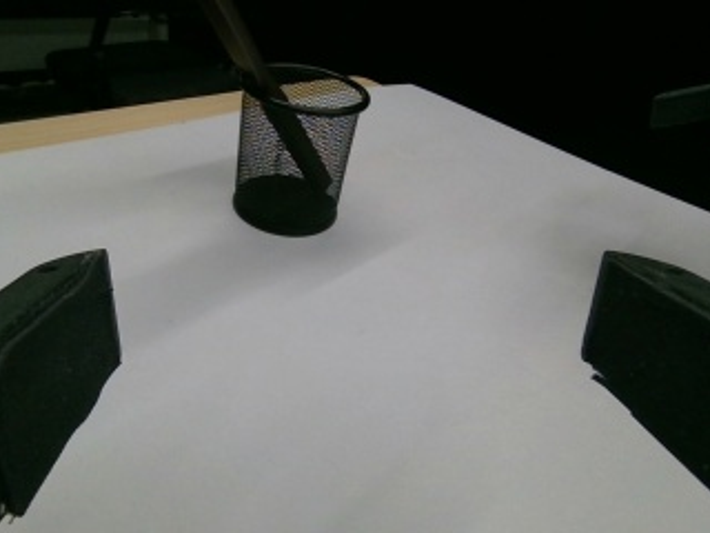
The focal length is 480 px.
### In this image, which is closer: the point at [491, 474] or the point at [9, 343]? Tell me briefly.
The point at [9, 343], by the look of it.

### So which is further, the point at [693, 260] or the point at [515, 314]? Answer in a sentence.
It would be the point at [693, 260].

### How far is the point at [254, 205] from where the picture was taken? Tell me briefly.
Somewhere near 34.5 centimetres.

